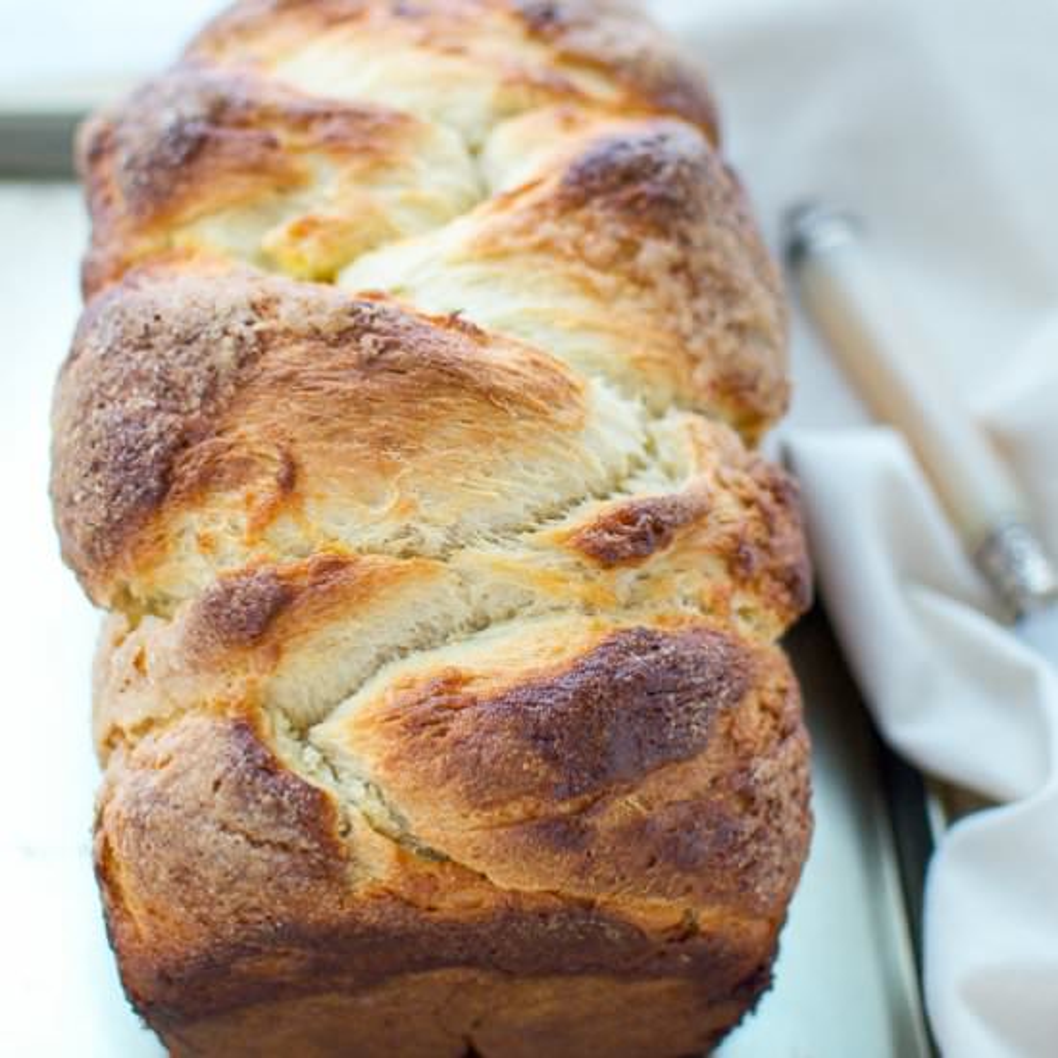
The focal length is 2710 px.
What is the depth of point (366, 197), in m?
0.52
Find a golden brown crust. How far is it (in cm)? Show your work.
Pixel: (339, 897)
Edges: (97, 851), (766, 972)
Span in pixels = sqrt((766 - 97)^2 + (972 - 851)^2) = 680 px
Physical span ≈ 11.5 cm
Distance = focal length * physical span / span in pixels = 2710 * 11.5 / 680 = 45.8 cm
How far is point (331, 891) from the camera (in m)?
0.45
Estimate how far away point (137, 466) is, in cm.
47.5
